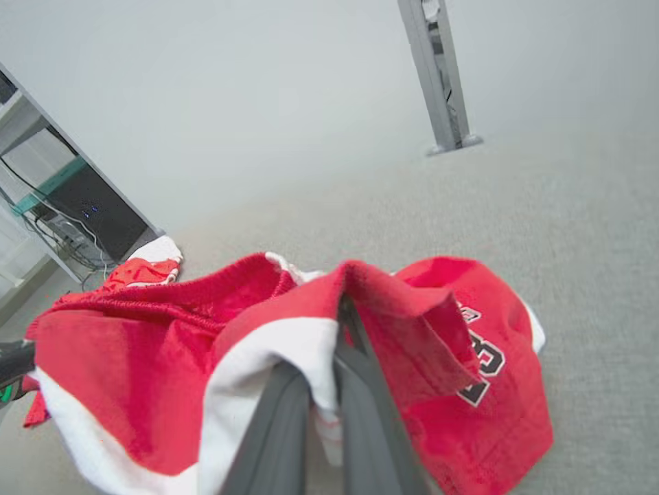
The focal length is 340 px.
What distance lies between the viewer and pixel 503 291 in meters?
0.21

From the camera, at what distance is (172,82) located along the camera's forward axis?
0.73 meters

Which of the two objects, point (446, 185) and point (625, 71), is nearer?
point (446, 185)

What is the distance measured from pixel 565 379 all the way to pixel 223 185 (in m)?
0.87

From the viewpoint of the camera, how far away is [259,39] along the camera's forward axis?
63.4cm

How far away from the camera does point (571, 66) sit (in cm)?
55.5

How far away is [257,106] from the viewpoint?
73.0cm

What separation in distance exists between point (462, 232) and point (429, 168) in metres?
0.15

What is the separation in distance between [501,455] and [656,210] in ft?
0.73

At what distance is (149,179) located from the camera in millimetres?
953

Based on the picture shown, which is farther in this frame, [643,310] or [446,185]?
[446,185]

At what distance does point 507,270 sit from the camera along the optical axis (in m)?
0.26

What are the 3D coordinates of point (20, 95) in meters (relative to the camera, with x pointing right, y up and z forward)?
(-0.835, 0.411, 0.861)

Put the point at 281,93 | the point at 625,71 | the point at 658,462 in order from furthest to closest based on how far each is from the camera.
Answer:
1. the point at 281,93
2. the point at 625,71
3. the point at 658,462

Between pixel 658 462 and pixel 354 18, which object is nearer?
pixel 658 462

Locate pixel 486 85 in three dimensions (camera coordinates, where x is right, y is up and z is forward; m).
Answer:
(0.282, 0.291, 0.608)

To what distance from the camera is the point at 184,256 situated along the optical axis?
1.748 ft

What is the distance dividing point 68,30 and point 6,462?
809 millimetres

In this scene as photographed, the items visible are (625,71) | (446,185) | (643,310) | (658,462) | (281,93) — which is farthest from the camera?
(281,93)

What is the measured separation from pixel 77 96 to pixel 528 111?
3.318 ft

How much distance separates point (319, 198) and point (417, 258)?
0.22 meters

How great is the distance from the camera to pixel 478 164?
15.29 inches

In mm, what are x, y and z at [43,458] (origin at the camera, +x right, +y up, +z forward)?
(-304, -224, 340)
